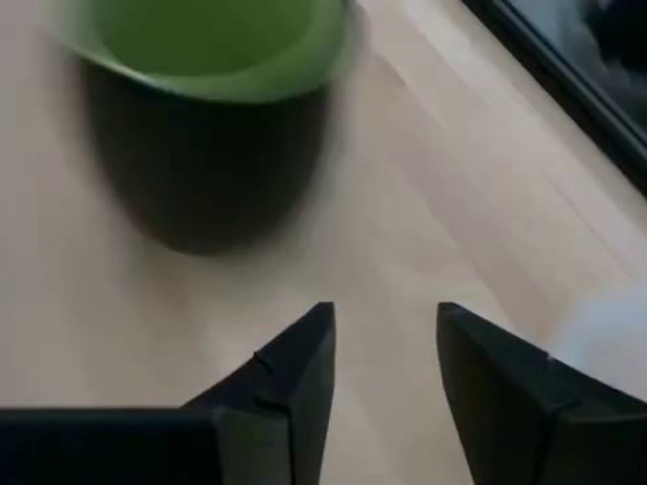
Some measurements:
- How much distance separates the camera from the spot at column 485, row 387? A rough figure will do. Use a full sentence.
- Along the camera's viewing axis, the spot at column 485, row 387 is 3 inches out.
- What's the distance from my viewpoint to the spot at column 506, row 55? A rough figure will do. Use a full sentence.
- The spot at column 506, row 55 lies at roughly 14 inches from the camera.
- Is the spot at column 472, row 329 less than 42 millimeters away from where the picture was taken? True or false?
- False
